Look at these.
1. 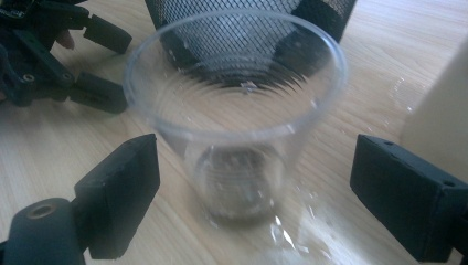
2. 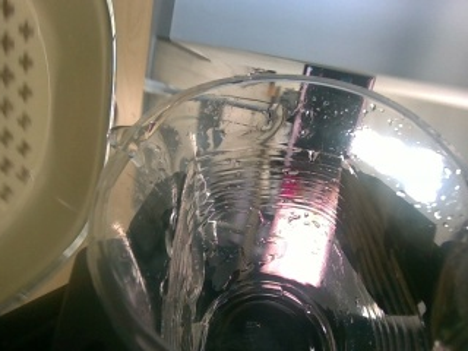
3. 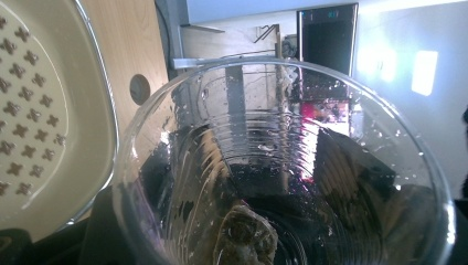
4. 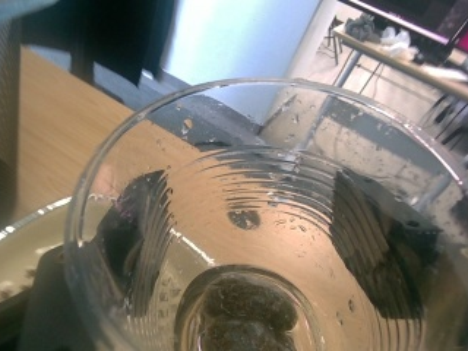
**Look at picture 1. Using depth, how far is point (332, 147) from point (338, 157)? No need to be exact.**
0.01 meters.

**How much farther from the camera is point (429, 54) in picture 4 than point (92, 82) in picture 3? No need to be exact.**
1.31 meters.

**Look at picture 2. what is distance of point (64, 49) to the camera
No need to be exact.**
0.14 meters.

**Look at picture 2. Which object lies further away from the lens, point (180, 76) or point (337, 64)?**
Point (180, 76).

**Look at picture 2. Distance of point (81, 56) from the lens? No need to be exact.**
0.15 meters.

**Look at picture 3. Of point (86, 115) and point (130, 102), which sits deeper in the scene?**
Point (130, 102).

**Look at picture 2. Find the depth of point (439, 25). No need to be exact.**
1.32 meters.

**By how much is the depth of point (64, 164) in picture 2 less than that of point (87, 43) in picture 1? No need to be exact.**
0.12 meters.

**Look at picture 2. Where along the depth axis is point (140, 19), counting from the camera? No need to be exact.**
0.38 meters.

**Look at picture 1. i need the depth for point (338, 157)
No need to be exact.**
0.16 meters.

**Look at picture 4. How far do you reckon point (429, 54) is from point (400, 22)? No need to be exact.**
0.20 meters.

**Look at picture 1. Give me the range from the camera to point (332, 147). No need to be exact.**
0.17 meters.

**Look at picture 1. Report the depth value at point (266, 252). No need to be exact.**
0.13 meters.

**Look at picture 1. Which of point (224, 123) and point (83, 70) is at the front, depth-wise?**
Point (224, 123).

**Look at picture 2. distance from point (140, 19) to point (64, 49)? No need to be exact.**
0.27 meters.

